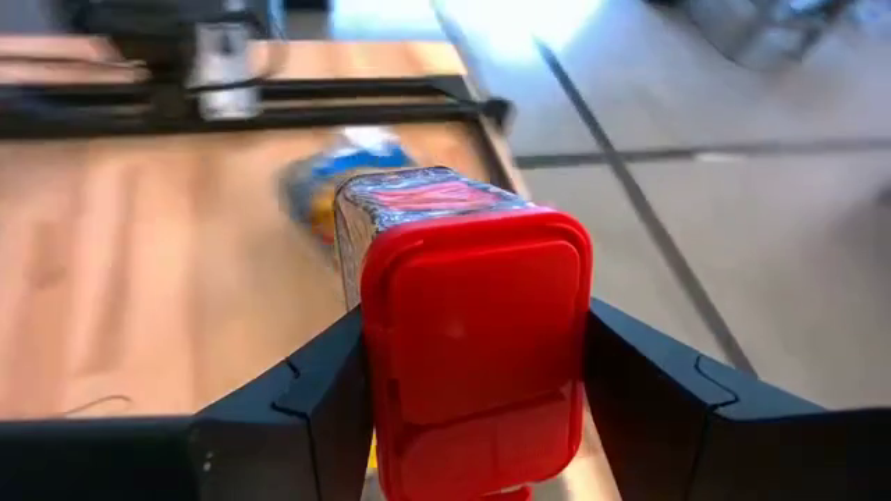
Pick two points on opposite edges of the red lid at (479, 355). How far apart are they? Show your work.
Actual size ≈ 4.3 cm
Endpoints: (372, 367), (580, 345)
Apparent size = √((580 - 372)² + (367 - 345)²) = 209 px
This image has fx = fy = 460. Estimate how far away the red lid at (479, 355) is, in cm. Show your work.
Distance from the camera = focal length · actual size / apparent size = 460 · 4.3 / 209 = 9.5 cm
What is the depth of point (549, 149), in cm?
195.8
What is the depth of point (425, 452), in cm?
9.1
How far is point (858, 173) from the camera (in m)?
2.324
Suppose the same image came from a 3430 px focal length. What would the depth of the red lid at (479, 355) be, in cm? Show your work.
Distance from the camera = focal length · actual size / apparent size = 3430 · 4.3 / 209 = 70.6 cm
